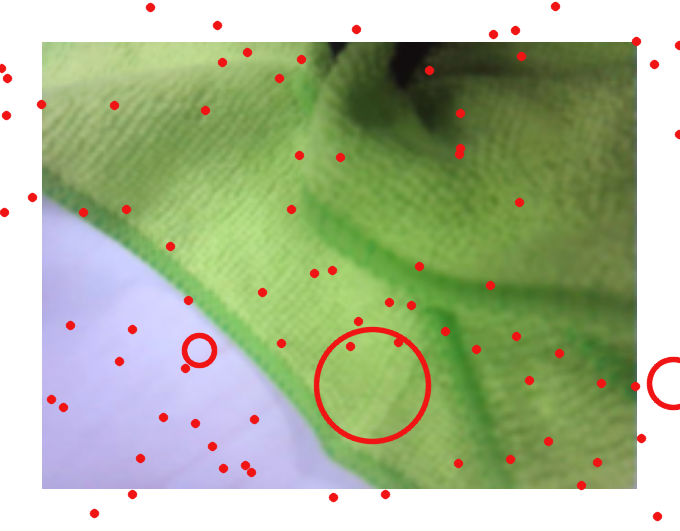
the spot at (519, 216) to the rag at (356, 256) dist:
4 centimetres
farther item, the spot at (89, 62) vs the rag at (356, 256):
the spot at (89, 62)
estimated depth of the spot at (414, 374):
9 centimetres
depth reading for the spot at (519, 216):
9 centimetres
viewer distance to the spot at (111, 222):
11 centimetres
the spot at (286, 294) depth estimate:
10 centimetres
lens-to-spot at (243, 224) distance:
11 centimetres
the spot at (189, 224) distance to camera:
11 centimetres
